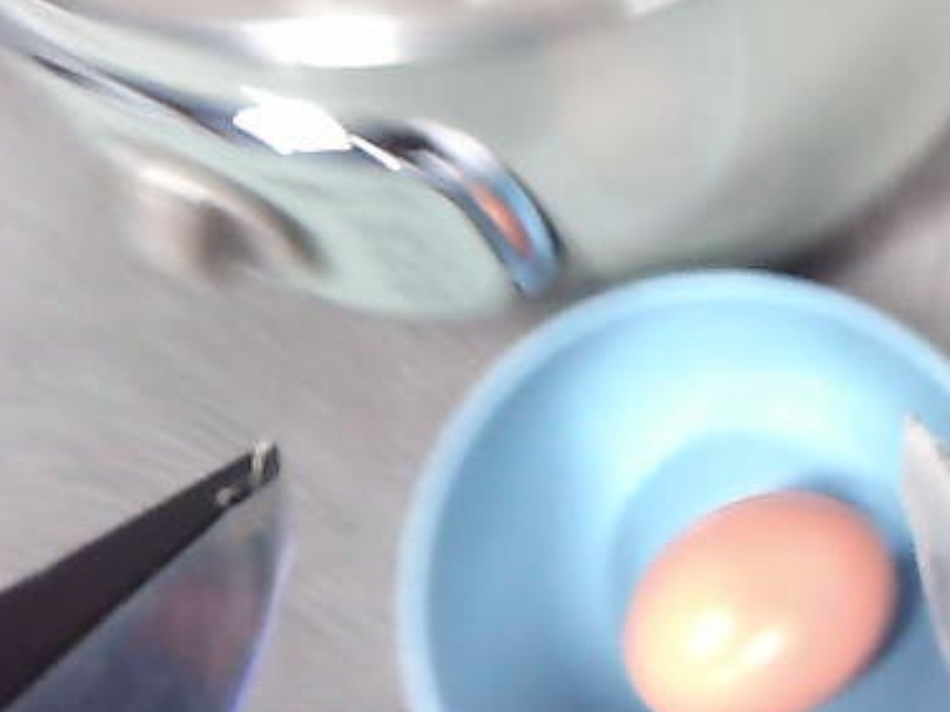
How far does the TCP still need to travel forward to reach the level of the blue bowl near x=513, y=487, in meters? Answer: 0.091 meters
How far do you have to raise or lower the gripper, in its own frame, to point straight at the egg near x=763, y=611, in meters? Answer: down by 0.072 meters
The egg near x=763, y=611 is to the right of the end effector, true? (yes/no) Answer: yes
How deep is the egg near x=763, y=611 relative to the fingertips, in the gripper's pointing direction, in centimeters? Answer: 6.6 centimeters
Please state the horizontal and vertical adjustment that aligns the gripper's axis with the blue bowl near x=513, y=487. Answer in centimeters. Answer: left by 1.9 centimeters / down by 6.0 centimeters
